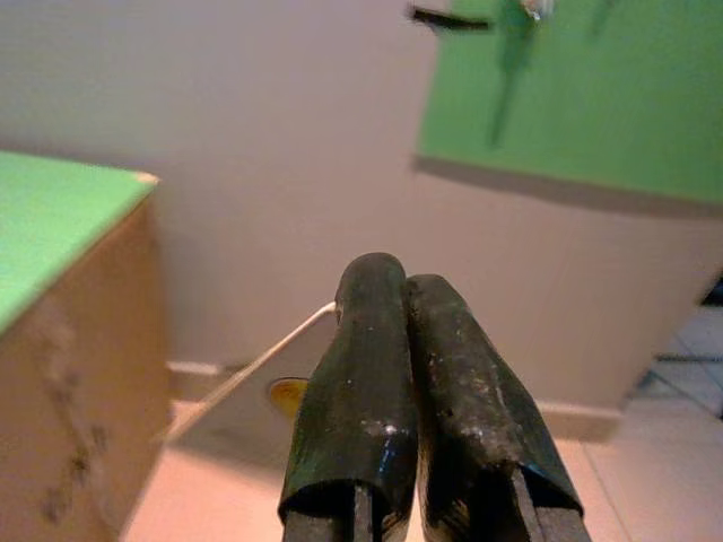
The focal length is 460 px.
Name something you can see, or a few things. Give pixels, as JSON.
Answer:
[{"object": "pale tag", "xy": [243, 383]}]

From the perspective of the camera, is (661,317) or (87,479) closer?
(87,479)

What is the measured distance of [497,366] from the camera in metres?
0.065

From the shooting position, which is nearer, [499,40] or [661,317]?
[499,40]

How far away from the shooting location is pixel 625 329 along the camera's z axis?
86.7 centimetres

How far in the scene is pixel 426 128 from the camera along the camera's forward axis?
645 mm

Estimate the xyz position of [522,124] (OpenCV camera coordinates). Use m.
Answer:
(0.227, -0.199, 0.643)

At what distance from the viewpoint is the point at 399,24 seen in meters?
0.579

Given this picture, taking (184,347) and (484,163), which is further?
(184,347)

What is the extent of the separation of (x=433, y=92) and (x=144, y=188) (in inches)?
16.19

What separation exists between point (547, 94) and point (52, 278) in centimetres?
62.7

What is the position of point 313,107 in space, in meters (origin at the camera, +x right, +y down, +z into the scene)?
(-0.067, -0.219, 0.634)

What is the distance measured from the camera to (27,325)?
1.293 ft

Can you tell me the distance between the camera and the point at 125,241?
1.806 ft

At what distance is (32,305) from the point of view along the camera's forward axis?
15.66 inches

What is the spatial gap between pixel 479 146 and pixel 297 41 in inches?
11.32

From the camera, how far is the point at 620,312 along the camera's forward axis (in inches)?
33.37

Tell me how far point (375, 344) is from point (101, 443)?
0.627 m
